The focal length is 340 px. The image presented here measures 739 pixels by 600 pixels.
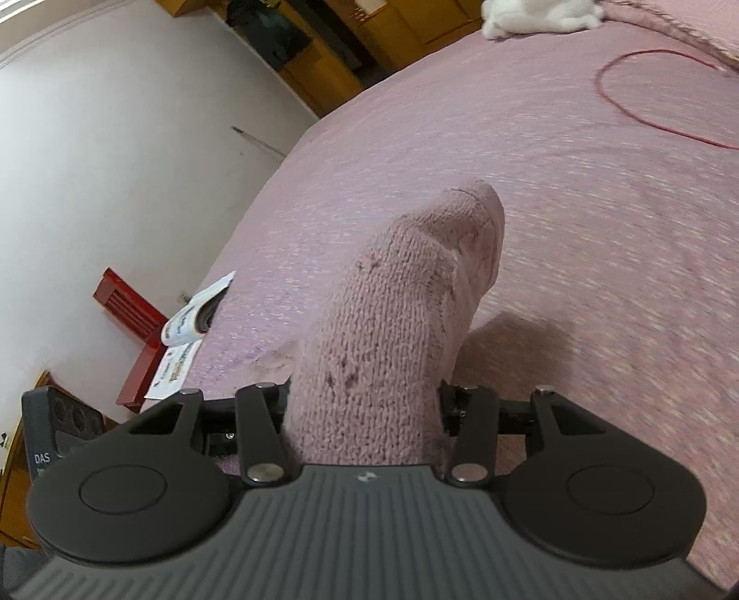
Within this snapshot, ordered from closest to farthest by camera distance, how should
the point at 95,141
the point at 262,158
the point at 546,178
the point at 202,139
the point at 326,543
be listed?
1. the point at 326,543
2. the point at 546,178
3. the point at 95,141
4. the point at 202,139
5. the point at 262,158

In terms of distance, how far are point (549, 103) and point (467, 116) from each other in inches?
7.40

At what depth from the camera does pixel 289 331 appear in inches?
19.39

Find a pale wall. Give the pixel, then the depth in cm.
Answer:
(93, 161), 153.6 cm

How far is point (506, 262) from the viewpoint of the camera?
326mm

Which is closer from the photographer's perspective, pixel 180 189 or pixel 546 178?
pixel 546 178

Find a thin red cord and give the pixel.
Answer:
(622, 109)

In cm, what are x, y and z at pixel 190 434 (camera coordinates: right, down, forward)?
(-4.1, 3.3, 6.6)

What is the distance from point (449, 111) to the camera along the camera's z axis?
0.67 m

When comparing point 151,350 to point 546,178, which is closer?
point 546,178

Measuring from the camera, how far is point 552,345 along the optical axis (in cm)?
24.2

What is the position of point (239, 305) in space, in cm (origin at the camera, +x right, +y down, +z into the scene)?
(-27.2, 3.1, 68.8)

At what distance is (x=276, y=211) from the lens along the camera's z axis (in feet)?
3.14

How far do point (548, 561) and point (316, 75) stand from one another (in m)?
3.55

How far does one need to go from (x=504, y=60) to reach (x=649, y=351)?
2.726 feet

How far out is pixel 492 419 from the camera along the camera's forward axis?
77 mm

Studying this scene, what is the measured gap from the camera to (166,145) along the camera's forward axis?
199.0cm

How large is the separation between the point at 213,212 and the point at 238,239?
1.40 m

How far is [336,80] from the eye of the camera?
2756 millimetres
